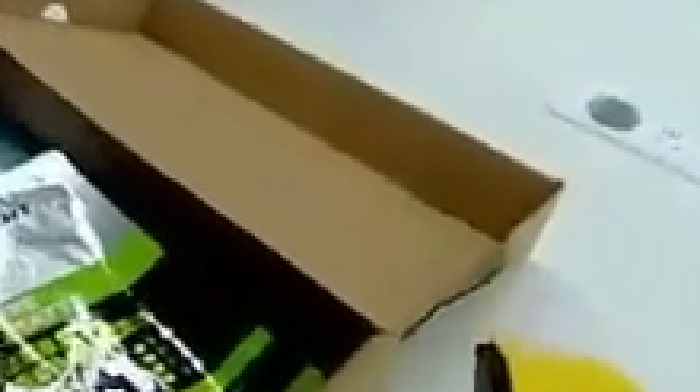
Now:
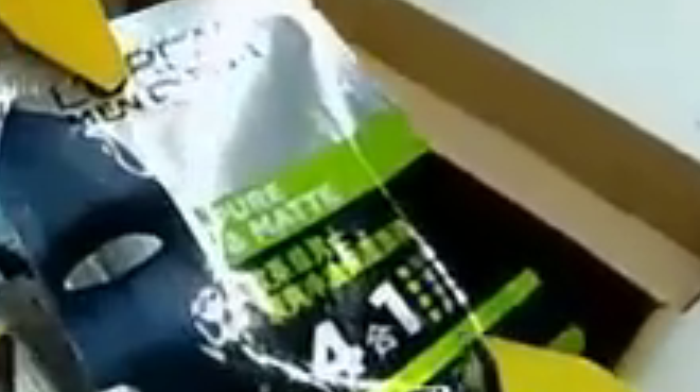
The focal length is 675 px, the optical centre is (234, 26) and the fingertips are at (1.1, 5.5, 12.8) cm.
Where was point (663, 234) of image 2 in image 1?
[480, 233]
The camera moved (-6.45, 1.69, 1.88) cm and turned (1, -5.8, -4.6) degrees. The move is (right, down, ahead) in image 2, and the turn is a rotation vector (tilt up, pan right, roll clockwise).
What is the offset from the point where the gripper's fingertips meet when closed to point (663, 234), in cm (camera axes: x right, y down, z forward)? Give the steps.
Same point in image 1: (480, 233)
Lens distortion: too large to triangulate
Estimated depth ≈ 26.6 cm
Right of the camera ≈ 20.7 cm
Down from the camera ≈ 10.0 cm
Offset = (right, down, depth) − fingertips = (20.7, 10.0, 26.6) − (1.1, 5.5, 12.8) = (19.6, 4.5, 13.8) cm
Between the fingers? no
